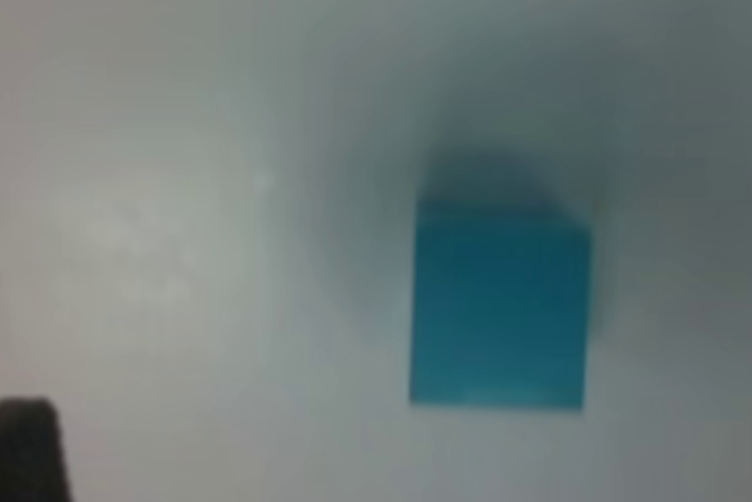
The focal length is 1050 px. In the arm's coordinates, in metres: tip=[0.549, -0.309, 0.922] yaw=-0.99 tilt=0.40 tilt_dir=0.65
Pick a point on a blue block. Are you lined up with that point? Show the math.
Blue block: pixel (502, 275)
Going straight down, the gripper lands at: (427, 306)
Gap right in the picture ~ 0.017 m
Gap up in the picture ~ 0.007 m
Picture right, in the arm's axes = (cos(yaw), sin(yaw)) = (cos(-0.99), sin(-0.99)) = (0.549, -0.836)
Picture up, in the arm's axes = (-sin(yaw), cos(yaw)) = (0.836, 0.549)
Move = gap right * picture right + gap up * picture up = 0.017 * (0.549, -0.836) + 0.007 * (0.836, 0.549) = (0.015, -0.010) m
Goal = tip + move = (0.549, -0.309) + (0.015, -0.010) = (0.564, -0.319) m
Distance to move = sqrt(0.015**2 + (-0.010)**2) = 0.018 m
Lined up (within 0.02 m)? 0.018 < 0.02, so yes
